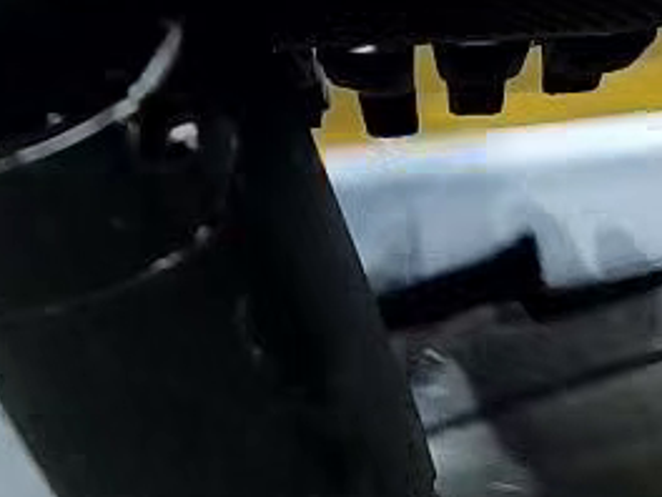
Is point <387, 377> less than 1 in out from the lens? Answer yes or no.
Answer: no
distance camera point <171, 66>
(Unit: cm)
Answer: Its depth is about 4.8 cm.
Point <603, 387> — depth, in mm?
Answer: Somewhere near 233 mm.
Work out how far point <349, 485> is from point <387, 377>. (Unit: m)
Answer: Somewhere around 0.010 m.
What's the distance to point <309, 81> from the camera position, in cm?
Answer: The camera is 6.6 cm from point <309, 81>.
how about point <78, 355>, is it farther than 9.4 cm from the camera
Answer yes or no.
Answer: no
